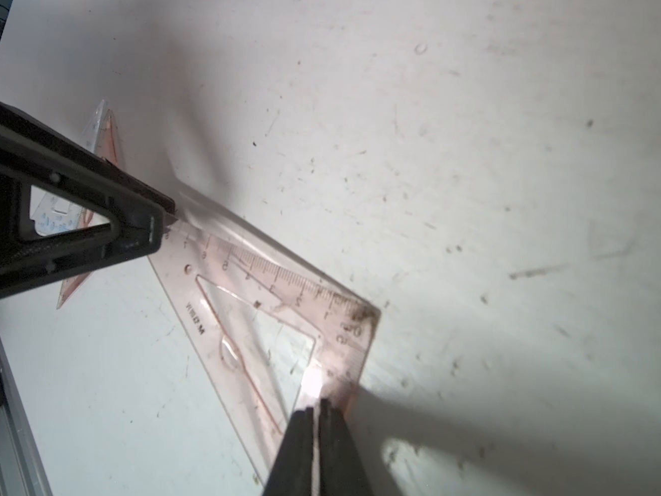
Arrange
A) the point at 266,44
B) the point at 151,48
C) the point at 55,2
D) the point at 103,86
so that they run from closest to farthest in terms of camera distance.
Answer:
the point at 266,44
the point at 151,48
the point at 103,86
the point at 55,2

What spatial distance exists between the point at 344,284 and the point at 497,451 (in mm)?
52

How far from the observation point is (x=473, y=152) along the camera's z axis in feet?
0.287

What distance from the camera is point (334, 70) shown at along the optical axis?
0.359ft

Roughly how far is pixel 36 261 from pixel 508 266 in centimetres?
14.5

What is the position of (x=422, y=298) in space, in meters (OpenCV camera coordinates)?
(0.024, 0.012, 0.091)

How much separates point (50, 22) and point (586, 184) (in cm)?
38.5

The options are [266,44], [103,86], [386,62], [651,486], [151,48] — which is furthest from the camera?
[103,86]

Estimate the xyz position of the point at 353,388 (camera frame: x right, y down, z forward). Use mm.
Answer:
(6, 37, 99)

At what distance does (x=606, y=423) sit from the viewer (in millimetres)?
73

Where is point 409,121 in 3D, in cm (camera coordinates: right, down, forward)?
(2.2, -3.3, 9.6)

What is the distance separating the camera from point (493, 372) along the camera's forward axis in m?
0.083

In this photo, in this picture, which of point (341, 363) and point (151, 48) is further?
point (151, 48)

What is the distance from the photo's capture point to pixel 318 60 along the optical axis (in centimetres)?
11.3

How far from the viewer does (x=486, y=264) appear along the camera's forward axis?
8.4 centimetres

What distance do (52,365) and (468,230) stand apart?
0.234 m

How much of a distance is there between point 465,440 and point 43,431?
0.231 m

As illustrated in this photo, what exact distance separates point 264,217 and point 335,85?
1.88 inches

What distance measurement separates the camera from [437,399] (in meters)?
0.089

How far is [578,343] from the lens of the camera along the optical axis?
0.075 m

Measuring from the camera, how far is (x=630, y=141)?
0.243 ft

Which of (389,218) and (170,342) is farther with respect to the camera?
(170,342)

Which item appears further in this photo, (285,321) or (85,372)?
(85,372)
